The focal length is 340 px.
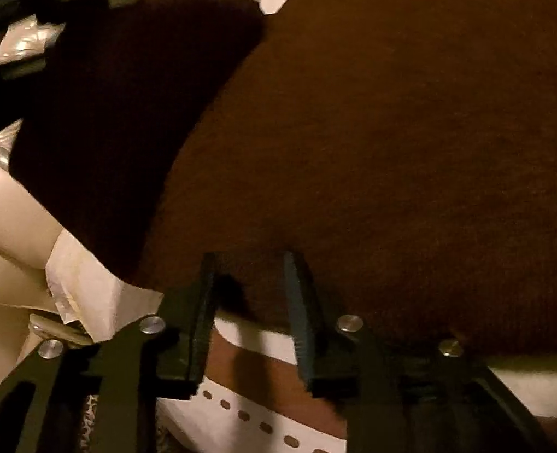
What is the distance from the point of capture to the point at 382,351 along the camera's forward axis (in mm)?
70

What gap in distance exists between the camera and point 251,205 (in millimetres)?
141

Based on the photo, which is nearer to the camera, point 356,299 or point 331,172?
point 356,299

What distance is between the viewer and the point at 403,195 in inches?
3.64

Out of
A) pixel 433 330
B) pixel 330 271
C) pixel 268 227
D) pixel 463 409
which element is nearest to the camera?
pixel 463 409

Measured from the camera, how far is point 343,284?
98mm

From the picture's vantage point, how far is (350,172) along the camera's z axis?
11.0cm

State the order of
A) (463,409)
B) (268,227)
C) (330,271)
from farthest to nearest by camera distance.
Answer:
(268,227), (330,271), (463,409)

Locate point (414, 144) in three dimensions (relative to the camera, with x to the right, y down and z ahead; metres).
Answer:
(0.042, -0.024, 0.095)

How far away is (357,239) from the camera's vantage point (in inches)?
3.87

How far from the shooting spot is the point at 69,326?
792 mm

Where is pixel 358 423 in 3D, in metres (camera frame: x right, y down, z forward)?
(0.014, 0.035, 0.052)

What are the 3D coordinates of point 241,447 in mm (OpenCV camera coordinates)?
(-10, 74, 94)

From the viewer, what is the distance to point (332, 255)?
103mm

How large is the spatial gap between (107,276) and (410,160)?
30.4 centimetres

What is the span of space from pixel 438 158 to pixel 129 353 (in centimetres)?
9.4

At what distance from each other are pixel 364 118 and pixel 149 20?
132 mm

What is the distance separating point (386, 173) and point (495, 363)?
0.06 m

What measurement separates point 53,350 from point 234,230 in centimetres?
9.2

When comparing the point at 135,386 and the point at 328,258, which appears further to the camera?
the point at 328,258

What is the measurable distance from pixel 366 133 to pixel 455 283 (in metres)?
0.06

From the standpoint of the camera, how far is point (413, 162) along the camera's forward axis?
0.09 m

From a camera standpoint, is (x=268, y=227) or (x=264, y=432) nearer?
(x=264, y=432)
